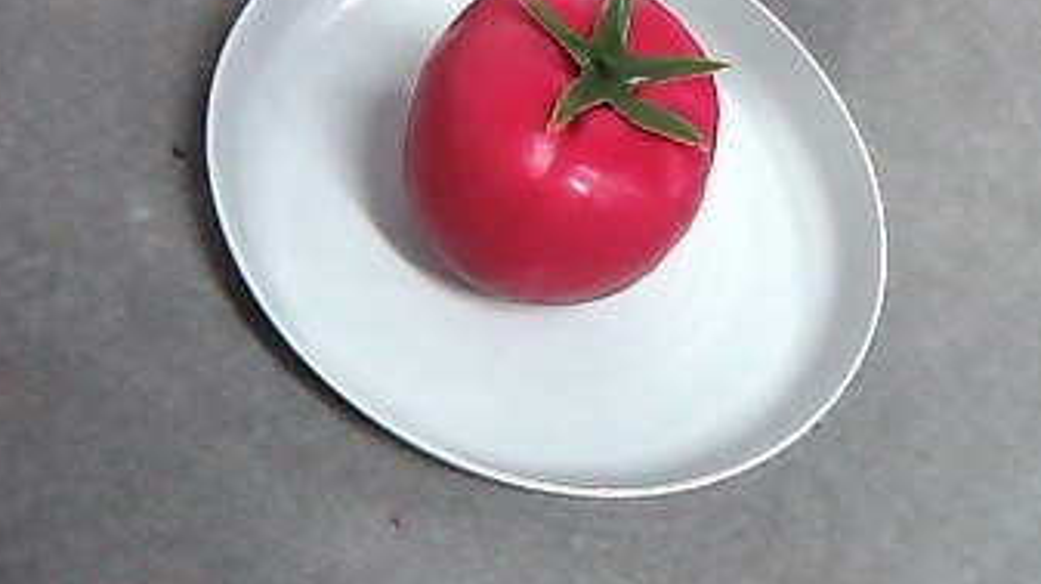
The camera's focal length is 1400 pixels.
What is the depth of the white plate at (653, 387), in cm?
36.7
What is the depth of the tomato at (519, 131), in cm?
33.5
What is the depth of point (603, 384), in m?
0.369
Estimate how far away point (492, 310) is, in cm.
36.7
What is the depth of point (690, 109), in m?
0.340
